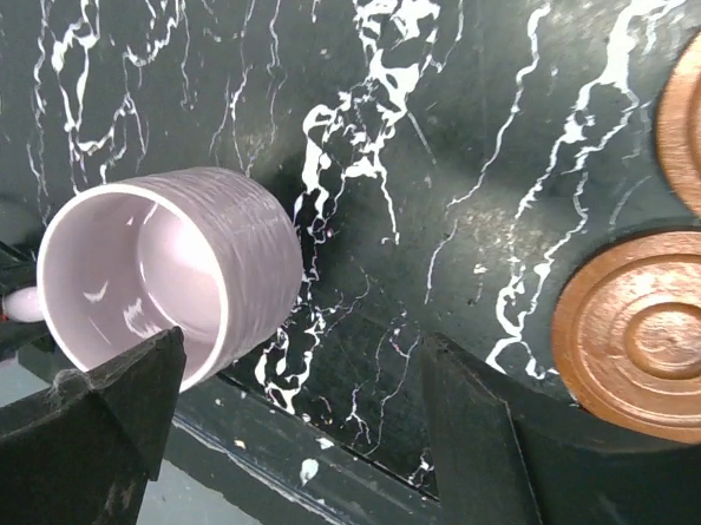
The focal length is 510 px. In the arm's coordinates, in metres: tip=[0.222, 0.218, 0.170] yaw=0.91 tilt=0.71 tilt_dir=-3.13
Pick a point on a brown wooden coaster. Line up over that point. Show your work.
Brown wooden coaster: pixel (689, 316)
Spot straight below the gripper: (444, 228)
Error right in the picture ≈ 0.120 m
Error up in the picture ≈ -0.029 m
Picture right, in the arm's axes = (cos(yaw), sin(yaw)) = (cos(0.91), sin(0.91)) = (0.614, 0.790)
Picture up, in the arm's axes = (-sin(yaw), cos(yaw)) = (-0.790, 0.614)
Move = error right × picture right + error up × picture up = 0.120 × (0.614, 0.790) + (-0.029) × (-0.790, 0.614) = (0.097, 0.077) m
Goal = tip + move = (0.222, 0.218) + (0.097, 0.077) = (0.319, 0.295) m
Length of the move = √(0.097² + 0.077²) = 0.124 m
Lined up already (within 0.02 m)? 0.124 ≥ 0.02, so no
